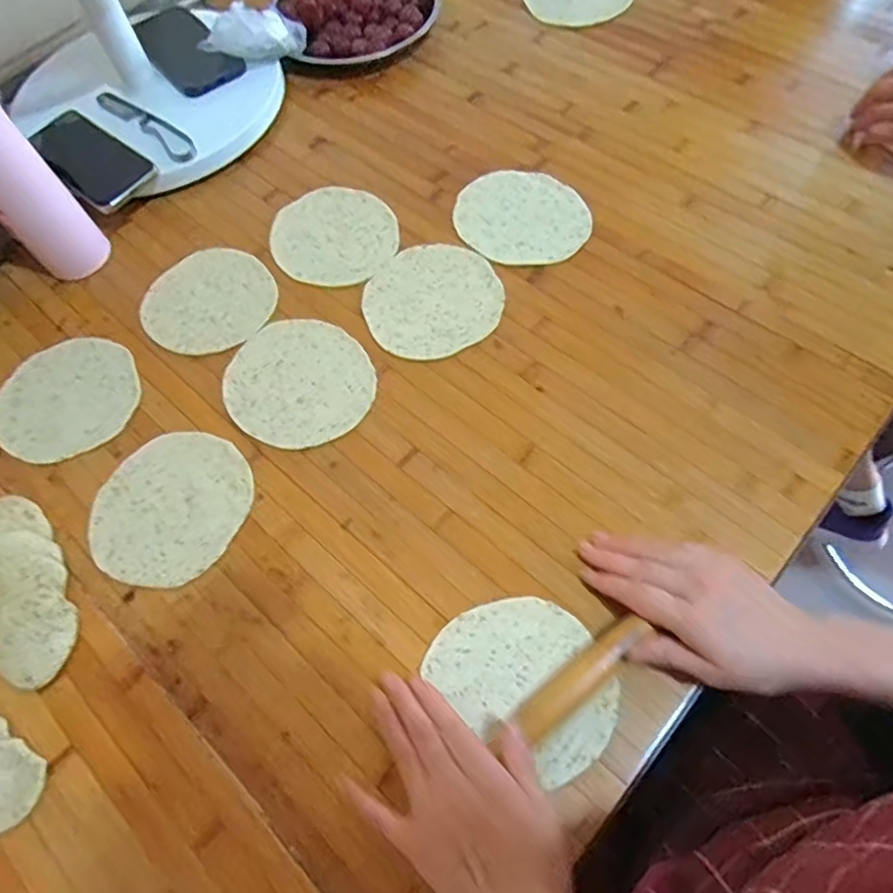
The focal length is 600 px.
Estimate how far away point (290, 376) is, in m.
0.536
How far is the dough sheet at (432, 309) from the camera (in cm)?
56.8
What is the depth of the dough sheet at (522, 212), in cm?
60.7
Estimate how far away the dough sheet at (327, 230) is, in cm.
61.4
